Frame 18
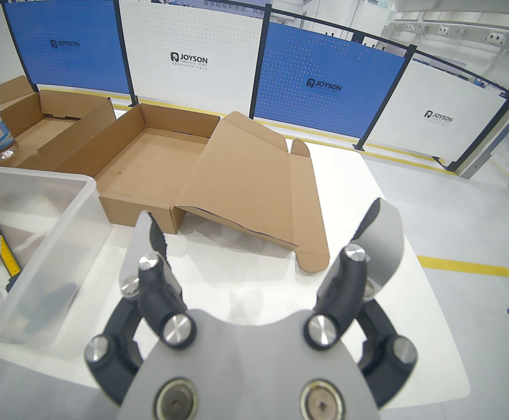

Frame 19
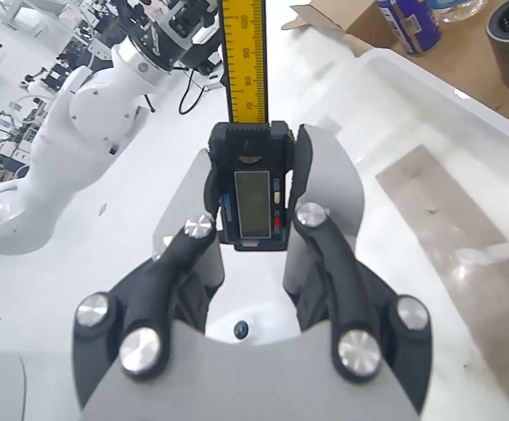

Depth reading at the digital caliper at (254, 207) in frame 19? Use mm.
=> 127 millimetres.
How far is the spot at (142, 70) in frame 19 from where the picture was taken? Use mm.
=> 342 millimetres.
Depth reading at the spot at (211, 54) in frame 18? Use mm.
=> 1901 millimetres.
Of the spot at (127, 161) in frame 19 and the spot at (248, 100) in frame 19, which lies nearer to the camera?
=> The spot at (248, 100) in frame 19.
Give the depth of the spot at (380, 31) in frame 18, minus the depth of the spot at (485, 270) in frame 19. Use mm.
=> 1889 millimetres.
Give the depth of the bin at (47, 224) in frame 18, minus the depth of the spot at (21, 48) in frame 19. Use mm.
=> -3800 millimetres.
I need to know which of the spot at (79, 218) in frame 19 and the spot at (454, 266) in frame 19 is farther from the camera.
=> The spot at (79, 218) in frame 19.
